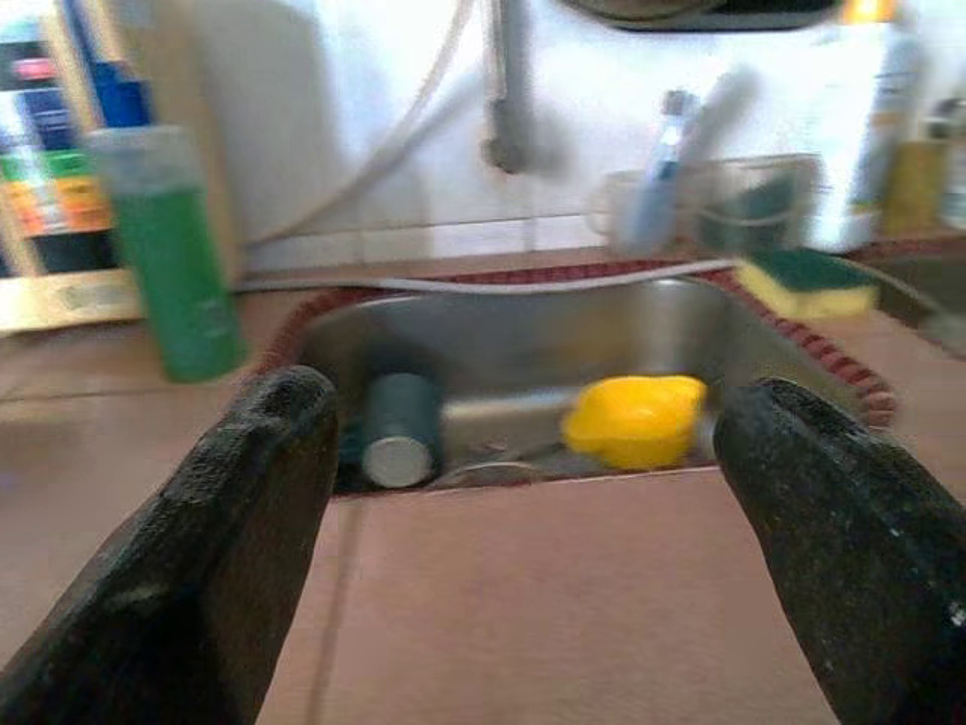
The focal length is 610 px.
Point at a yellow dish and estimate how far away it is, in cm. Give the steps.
Pixel: (636, 422)
Edge pixels: (563, 422), (695, 422)
Size in pixels = 695 − 563 = 132 px
True size ≈ 11.5 cm
Depth = focal length × true size / size in pixels = 610 × 11.5 / 132 = 53.1 cm
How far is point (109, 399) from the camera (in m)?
0.419
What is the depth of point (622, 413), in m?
0.570
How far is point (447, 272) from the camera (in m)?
0.632
